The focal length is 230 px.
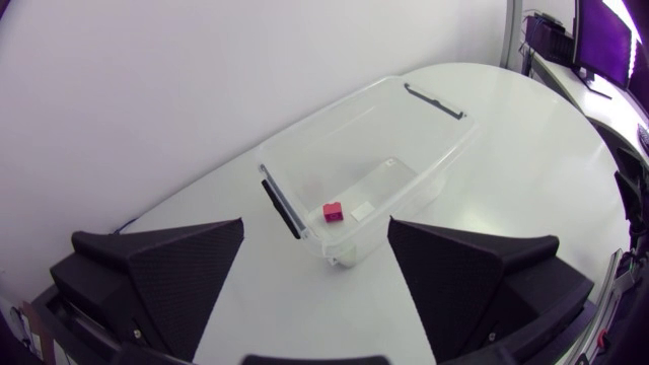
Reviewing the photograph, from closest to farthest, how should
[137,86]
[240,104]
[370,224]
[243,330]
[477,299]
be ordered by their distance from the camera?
[477,299]
[370,224]
[243,330]
[137,86]
[240,104]

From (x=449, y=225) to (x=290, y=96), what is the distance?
0.478 metres

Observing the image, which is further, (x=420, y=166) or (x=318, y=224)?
(x=420, y=166)

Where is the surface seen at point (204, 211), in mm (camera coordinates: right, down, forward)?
(-262, 109, 494)

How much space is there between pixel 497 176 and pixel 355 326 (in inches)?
15.86

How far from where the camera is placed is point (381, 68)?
66.5cm

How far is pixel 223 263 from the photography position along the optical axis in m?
0.082

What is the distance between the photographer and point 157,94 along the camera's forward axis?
399 millimetres

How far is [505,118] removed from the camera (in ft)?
1.553

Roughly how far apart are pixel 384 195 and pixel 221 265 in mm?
384

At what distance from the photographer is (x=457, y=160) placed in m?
0.430

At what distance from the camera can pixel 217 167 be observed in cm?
59.8

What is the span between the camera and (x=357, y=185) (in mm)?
454

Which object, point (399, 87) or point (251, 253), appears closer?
point (399, 87)

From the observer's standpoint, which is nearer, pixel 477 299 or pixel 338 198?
pixel 477 299

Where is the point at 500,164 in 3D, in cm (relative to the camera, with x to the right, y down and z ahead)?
(41.2, -0.1, 39.0)

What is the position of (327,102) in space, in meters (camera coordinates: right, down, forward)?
(0.035, -0.182, 0.651)

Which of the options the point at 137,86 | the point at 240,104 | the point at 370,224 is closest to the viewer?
the point at 370,224

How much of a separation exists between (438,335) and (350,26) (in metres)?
0.636

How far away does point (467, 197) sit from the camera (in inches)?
14.51

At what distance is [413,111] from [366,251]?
25.7 centimetres

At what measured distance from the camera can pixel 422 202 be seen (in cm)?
36.2

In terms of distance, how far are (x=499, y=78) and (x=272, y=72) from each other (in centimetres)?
79.2
